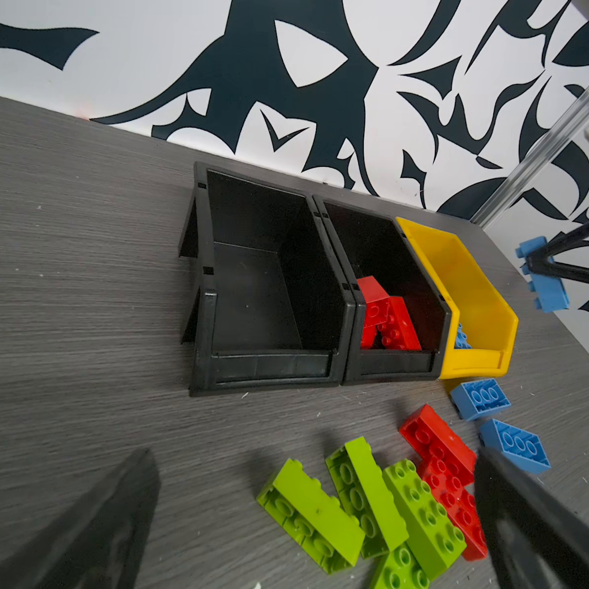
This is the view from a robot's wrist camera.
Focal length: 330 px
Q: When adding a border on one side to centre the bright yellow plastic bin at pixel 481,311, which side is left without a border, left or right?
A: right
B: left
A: B
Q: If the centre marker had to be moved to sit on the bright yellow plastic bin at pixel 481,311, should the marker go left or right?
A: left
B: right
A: B
